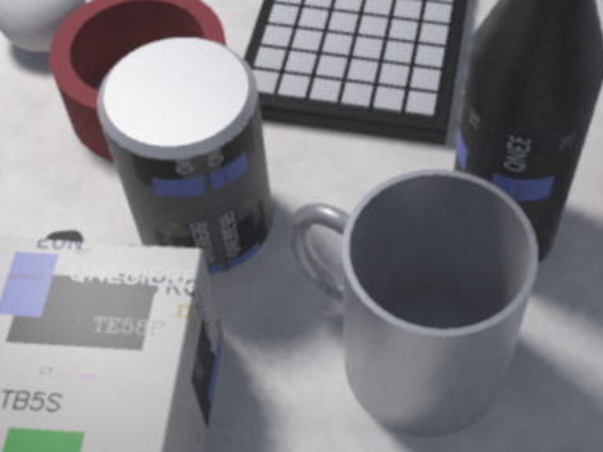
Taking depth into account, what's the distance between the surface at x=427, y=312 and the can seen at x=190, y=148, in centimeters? 15.4
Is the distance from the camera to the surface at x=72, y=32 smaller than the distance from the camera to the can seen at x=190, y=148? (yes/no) no
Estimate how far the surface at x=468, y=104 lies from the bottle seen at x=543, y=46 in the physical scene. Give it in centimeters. 5.8
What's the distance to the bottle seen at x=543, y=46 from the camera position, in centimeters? 38.1
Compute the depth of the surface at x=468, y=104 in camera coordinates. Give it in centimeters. 43.2
